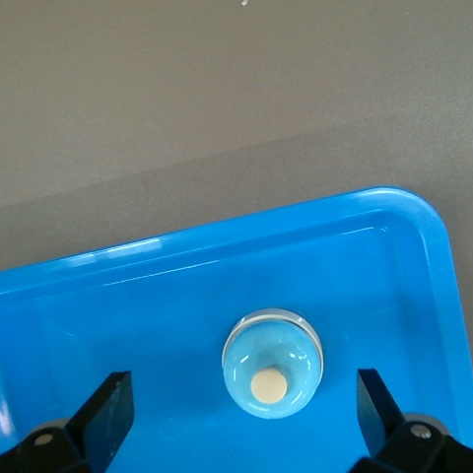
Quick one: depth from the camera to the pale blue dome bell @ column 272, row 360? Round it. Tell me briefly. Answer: 22 centimeters or so.
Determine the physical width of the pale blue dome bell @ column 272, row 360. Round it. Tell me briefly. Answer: Just about 6 centimeters.
